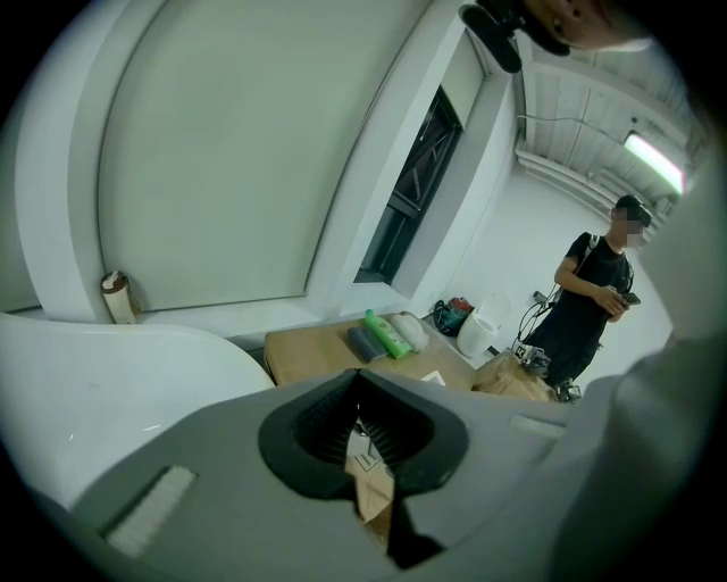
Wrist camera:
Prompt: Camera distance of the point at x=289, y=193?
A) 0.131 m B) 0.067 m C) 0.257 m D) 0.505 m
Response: D

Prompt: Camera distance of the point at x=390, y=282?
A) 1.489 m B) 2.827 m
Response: A

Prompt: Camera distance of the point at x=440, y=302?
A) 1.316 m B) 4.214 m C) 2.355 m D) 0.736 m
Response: C

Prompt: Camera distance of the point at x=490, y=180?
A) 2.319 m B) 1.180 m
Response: B

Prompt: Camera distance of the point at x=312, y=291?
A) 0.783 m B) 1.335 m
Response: A

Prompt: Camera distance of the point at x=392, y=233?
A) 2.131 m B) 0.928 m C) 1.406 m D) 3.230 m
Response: C

